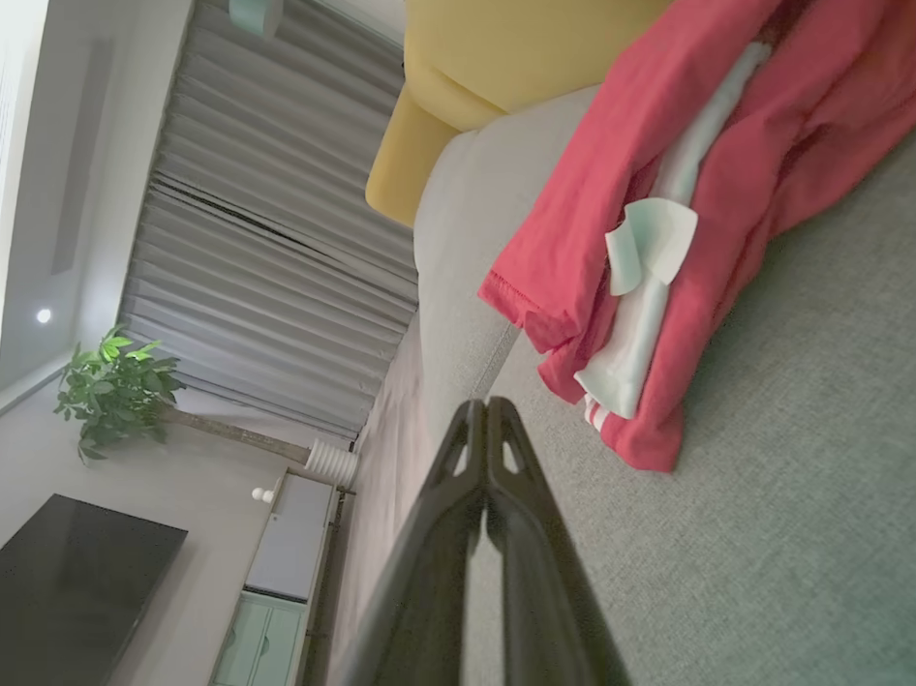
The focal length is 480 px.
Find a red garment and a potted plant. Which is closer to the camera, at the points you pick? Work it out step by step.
Red garment: pixel (734, 154), depth: about 15.4 cm
Potted plant: pixel (112, 387), depth: about 290.9 cm
Depths: 15.4 < 290.9
Closer: red garment
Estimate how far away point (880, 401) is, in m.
0.128
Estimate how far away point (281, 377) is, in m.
4.013
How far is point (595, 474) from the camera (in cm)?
22.3
